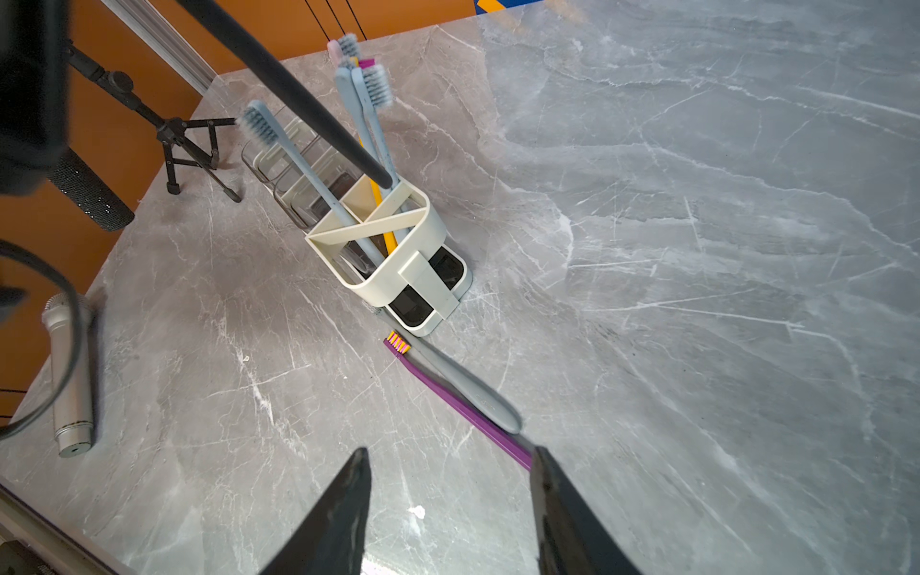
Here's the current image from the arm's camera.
Straight-line range from the fingertips to the purple toothbrush near column 450, row 396: seven inches.
Along the gripper's pointing direction, the toothbrush holder near column 398, row 258 lies ahead of the fingertips by six inches.
Moving straight along its axis, the tool tip reaches the level of the grey toothbrush near column 478, row 394 after five inches.
Relative to my fingers, the grey toothbrush near column 478, row 394 is on my right.
